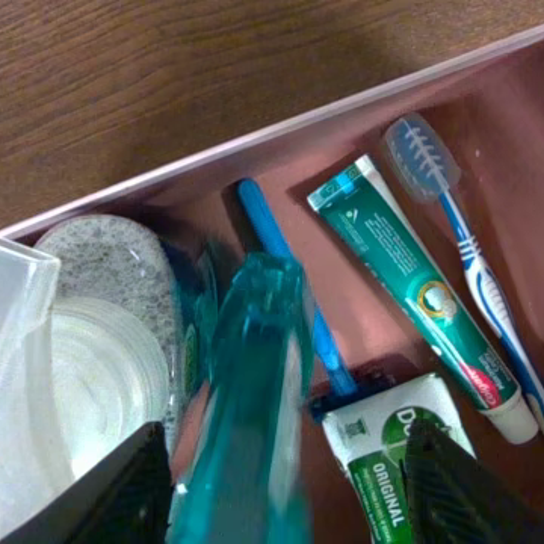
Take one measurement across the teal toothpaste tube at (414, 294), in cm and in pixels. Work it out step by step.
Actual span ~ 15.2 cm
Edge pixels: (335, 176), (514, 443)
Span in the image = sqrt((514 - 335)**2 + (443 - 176)**2) = 321 px
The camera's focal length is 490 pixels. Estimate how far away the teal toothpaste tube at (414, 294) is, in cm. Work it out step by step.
Distance from the camera = focal length * actual span / span in the image = 490 * 15.2 / 321 = 23.2 cm
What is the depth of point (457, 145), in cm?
23.1
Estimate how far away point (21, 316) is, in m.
0.110
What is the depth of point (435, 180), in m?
0.215
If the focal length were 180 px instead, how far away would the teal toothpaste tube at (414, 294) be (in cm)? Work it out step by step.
Distance from the camera = focal length * actual span / span in the image = 180 * 15.2 / 321 = 8.5 cm
